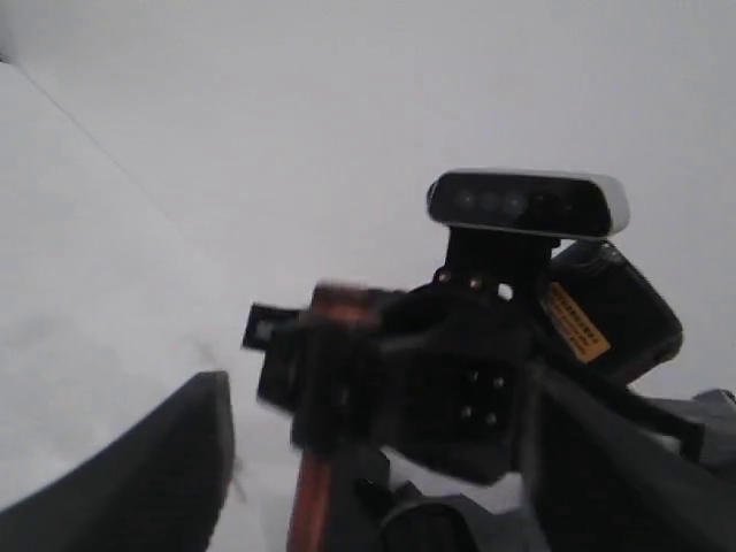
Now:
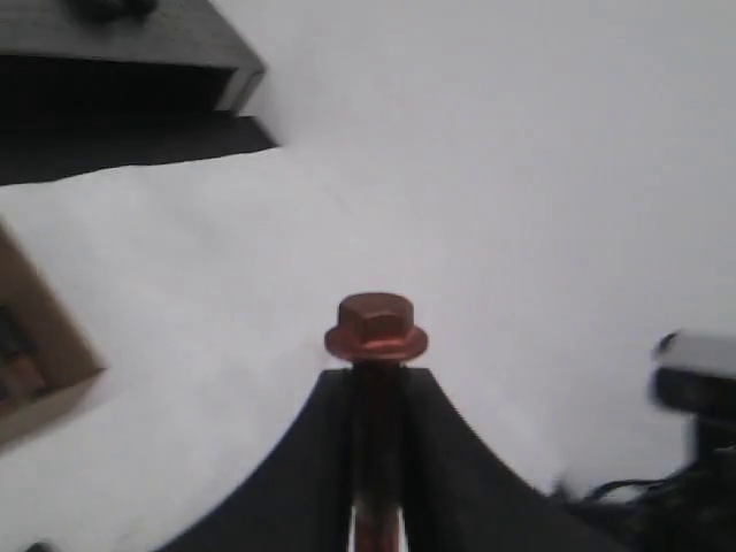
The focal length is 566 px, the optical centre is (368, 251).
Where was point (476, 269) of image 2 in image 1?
[263, 176]
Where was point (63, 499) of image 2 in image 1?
out of view
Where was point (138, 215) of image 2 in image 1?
out of view
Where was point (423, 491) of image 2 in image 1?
on the gripper
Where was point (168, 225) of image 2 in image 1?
out of view
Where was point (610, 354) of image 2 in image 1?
[385, 254]
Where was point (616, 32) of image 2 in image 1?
out of view
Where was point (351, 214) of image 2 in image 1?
[126, 117]
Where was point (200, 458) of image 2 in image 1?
out of view
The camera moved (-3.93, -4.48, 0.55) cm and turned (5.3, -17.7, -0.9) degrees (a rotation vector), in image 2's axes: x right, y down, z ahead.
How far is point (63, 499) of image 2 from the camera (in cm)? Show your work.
Same point in image 1: out of view, so can't triangulate
Depth by eye ≈ 35.1 cm
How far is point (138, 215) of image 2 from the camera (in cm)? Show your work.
Same point in image 1: out of view, so can't triangulate
Depth by eye ≈ 55.9 cm
